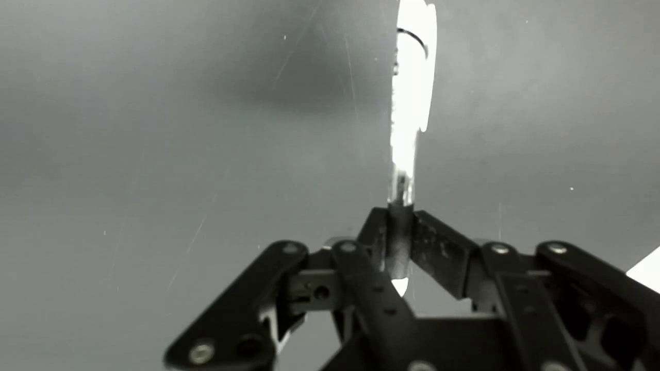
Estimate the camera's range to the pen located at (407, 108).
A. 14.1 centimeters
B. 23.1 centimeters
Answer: A.
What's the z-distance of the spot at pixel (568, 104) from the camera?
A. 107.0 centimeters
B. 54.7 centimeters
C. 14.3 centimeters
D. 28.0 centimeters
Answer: D.
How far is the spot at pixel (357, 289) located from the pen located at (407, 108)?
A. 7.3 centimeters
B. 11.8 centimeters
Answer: A.
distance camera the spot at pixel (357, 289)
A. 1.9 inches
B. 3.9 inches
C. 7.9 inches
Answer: B.
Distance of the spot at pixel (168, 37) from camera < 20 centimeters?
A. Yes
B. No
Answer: B.
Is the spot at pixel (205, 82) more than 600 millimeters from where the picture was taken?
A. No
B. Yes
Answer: A.
